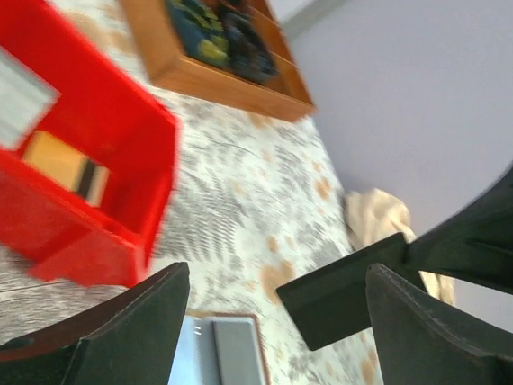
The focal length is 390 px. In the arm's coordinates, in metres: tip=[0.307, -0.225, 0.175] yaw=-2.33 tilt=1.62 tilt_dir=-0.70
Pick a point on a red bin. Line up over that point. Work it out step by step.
Red bin: at (86, 243)
Spot straight below the gripper: (53, 375)
Error right in the image ≈ -0.035 m, after correcting for the viewing angle (in raw pixels, the point is right of the landing spot)
Error up in the image ≈ 0.043 m
Image right, in the arm's axes = (cos(yaw), sin(yaw)) = (cos(-2.33), sin(-2.33)) = (-0.688, -0.725)
Image up, in the arm's axes = (-sin(yaw), cos(yaw)) = (0.725, -0.688)
Move = error right * image right + error up * image up = -0.035 * (-0.688, -0.725) + 0.043 * (0.725, -0.688) = (0.055, -0.004) m
Target = tip + move = (0.307, -0.225) + (0.055, -0.004) = (0.362, -0.229) m
Distance to move = sqrt(0.055^2 + (-0.004)^2) = 0.055 m
Lined up before the move (within 0.02 m)? 0.055 >= 0.02, so no
